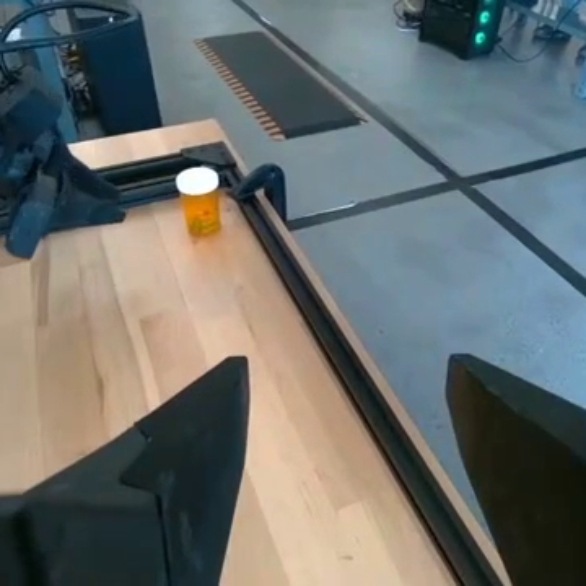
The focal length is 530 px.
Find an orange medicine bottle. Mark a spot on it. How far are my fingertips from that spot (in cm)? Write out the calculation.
Where the fingertips would meet: at (358, 381), depth ≈ 10.9 cm
Orange medicine bottle: at (199, 179), depth ≈ 56.7 cm
Ahead = object depth - fingertip depth = 56.7 - 10.9 = 45.8 cm
Right of the fingertips ≈ -12.7 cm
Down from the fingertips ≈ -13.9 cm
Distance = √(ahead² + right² + down²) = √(45.8² + (-12.7)² + (-13.9)²) = 49.5 cm
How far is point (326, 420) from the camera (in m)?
0.43
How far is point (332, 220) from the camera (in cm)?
188.8
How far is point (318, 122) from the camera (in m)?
2.41
